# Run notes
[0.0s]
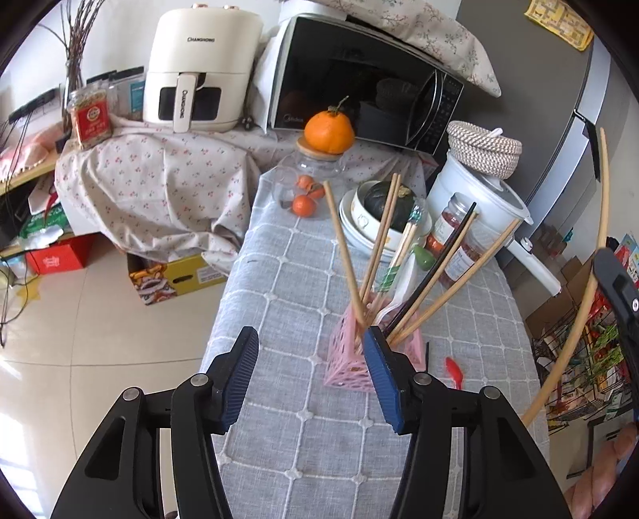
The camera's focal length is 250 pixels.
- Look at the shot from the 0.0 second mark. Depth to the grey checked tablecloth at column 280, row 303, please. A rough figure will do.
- about 319 millimeters
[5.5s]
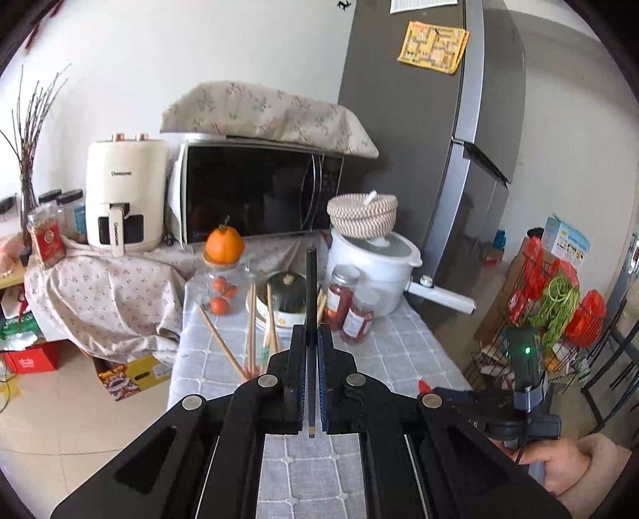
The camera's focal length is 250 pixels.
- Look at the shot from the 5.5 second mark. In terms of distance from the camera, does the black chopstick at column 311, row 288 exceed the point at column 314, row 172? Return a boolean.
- false
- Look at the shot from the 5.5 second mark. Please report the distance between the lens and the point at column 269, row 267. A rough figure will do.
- about 782 millimeters
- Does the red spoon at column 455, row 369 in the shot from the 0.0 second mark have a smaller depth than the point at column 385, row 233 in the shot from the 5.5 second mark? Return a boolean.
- true
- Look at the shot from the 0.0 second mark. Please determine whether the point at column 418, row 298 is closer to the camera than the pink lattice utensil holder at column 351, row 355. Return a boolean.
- false
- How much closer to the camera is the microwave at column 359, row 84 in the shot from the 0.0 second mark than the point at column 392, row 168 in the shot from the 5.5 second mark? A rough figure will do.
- 373 millimeters
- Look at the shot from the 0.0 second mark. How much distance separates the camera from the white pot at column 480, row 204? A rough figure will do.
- about 374 millimeters
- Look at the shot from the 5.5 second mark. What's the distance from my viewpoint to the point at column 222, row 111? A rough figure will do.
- about 411 millimeters
